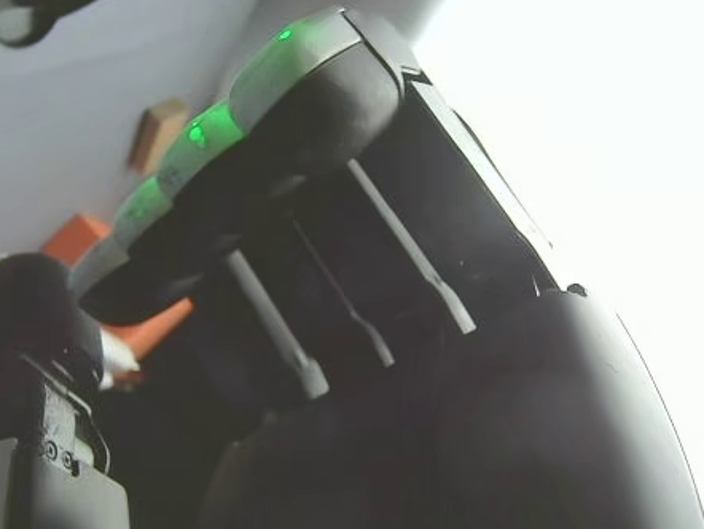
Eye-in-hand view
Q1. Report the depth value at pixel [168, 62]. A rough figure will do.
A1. 14 inches.

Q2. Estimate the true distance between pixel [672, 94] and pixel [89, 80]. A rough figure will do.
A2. 14 inches.

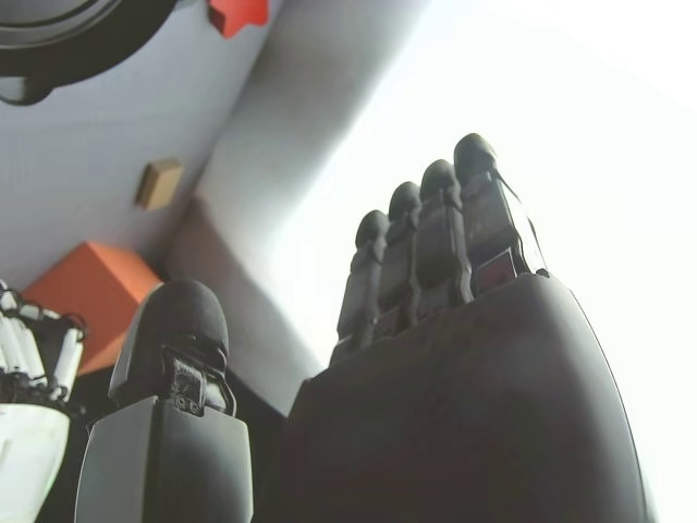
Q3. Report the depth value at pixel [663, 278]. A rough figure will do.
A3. 14 inches.

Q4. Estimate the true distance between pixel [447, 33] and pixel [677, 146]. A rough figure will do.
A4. 9 inches.

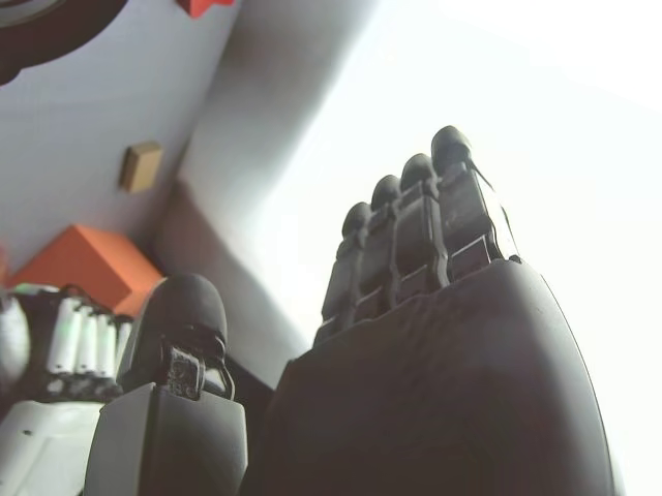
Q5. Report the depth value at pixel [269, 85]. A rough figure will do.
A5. 14 inches.

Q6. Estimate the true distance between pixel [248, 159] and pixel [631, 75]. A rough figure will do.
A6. 15 inches.

